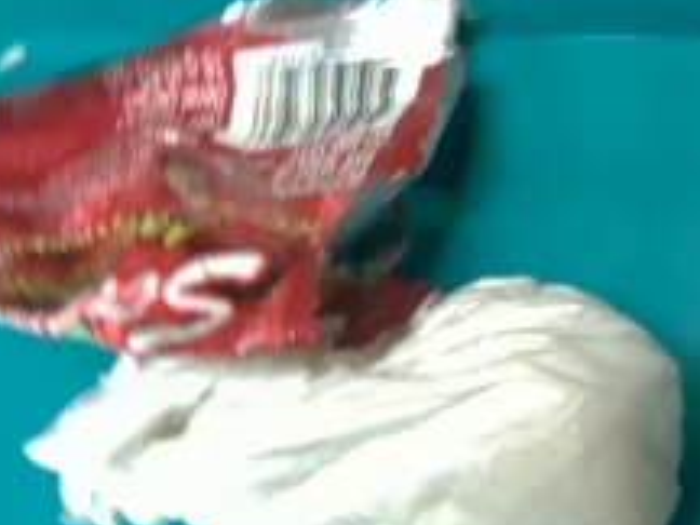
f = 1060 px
The camera sees the surface at <698, 76> at a depth of 14.7 cm.
In the comparison between the surface at <290, 283> and the surface at <14, 43>, the closer to the camera is the surface at <290, 283>.
The surface at <241, 494> has a depth from the camera of 12.7 cm.
The distance between the camera and the surface at <128, 364> comes out to 14.1 cm.
In camera coordinates, the surface at <315, 290> has a depth of 12.2 cm.
The camera is separated from the surface at <221, 452> by 12.8 cm.
As the crow flies, the surface at <290, 283> to the surface at <315, 290> is 0.3 cm.
